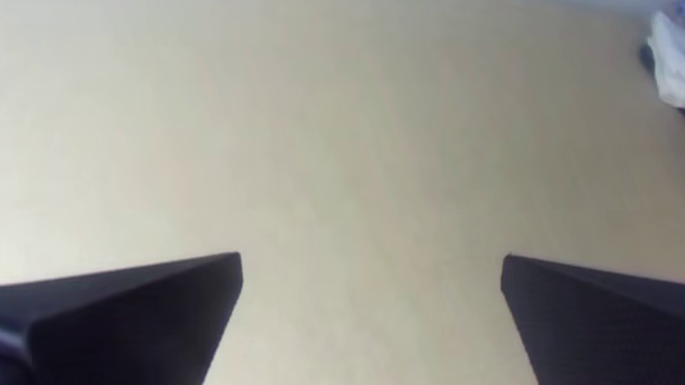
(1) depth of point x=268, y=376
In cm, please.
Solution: 29.2
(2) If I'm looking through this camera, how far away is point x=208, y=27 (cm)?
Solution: 43.3
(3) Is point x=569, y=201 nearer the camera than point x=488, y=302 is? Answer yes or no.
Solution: no
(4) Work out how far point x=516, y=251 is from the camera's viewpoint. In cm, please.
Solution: 38.9
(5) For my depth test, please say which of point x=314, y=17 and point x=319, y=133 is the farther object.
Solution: point x=314, y=17
